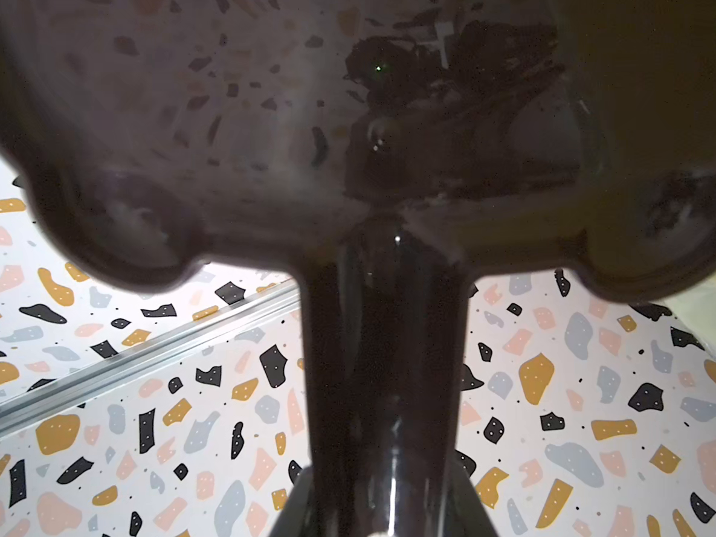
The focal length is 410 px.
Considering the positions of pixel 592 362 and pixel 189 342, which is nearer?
pixel 592 362

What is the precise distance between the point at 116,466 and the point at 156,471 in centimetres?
6.0

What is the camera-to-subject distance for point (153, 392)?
61.7 cm

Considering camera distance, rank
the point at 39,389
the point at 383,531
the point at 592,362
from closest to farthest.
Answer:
the point at 383,531
the point at 592,362
the point at 39,389

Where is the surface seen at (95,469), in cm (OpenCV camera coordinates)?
(-35.9, 25.7, 58.2)

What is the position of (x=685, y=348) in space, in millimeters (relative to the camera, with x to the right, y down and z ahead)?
(420, 95, 499)

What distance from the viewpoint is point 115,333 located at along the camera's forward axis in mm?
592

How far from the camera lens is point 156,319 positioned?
0.60 meters

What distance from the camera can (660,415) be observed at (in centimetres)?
47.1

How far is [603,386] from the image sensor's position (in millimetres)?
501

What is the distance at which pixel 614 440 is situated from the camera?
46.9cm

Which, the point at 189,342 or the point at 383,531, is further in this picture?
the point at 189,342

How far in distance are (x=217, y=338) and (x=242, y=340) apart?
38mm

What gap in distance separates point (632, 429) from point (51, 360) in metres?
0.76

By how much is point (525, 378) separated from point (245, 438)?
384mm

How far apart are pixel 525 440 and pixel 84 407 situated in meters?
0.62

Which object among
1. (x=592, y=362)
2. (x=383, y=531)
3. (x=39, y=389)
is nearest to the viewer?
(x=383, y=531)

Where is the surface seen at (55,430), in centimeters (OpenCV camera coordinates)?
(-43.7, 21.9, 61.6)

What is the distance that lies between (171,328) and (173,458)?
169 mm

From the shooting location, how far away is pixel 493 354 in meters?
0.55

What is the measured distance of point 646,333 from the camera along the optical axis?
519 mm

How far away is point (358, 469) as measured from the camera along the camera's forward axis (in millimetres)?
75
